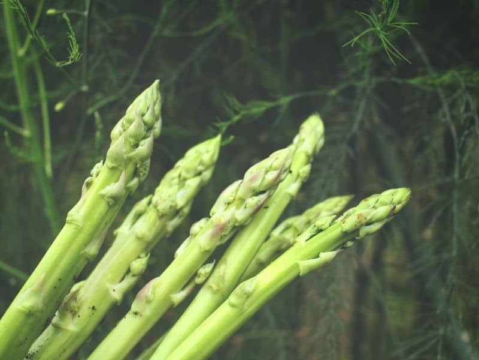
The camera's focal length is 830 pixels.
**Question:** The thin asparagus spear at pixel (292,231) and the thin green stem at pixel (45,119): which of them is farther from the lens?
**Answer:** the thin green stem

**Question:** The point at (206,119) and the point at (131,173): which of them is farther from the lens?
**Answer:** the point at (206,119)

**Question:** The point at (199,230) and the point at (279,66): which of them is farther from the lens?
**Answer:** the point at (279,66)

